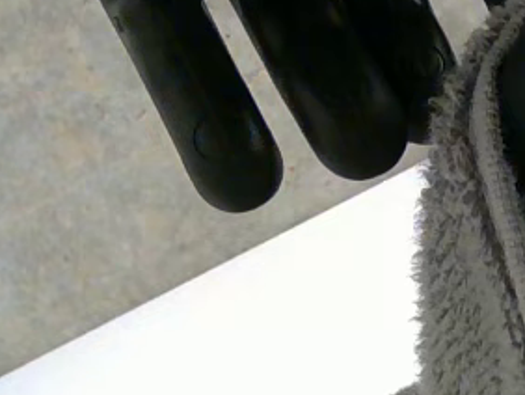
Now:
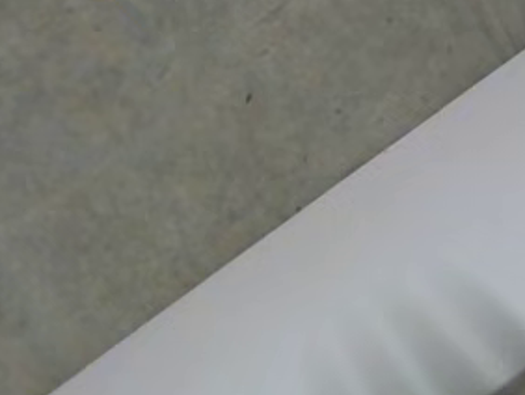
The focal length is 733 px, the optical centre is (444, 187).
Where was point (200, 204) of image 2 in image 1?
[156, 232]
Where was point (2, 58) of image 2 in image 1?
[3, 83]
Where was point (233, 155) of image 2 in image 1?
[193, 194]
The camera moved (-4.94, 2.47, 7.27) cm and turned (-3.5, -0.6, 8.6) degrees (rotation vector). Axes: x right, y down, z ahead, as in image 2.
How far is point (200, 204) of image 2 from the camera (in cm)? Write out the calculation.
Match in image 1: (156, 232)
Lens distortion: small
With the camera's turn undone = (156, 232) rotated by (3.5, 0.6, -8.6) degrees = (172, 229)
Shift in x = 172 - 200 = -28 px
Pixels from centre = 172 - 444 = -272 px
Depth = (focal length * move right - pixels from centre * move ahead) / shift = (733 * (-4.94) - (-272) * 7.27) / (-28) = (-3621.02 - (-1977.44)) / (-28) = -1643.58 / (-28) = 58.7 cm
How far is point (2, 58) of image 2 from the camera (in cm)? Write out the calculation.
Match in image 1: (3, 83)
Lens distortion: too large to triangulate
Depth ≈ 51.0 cm
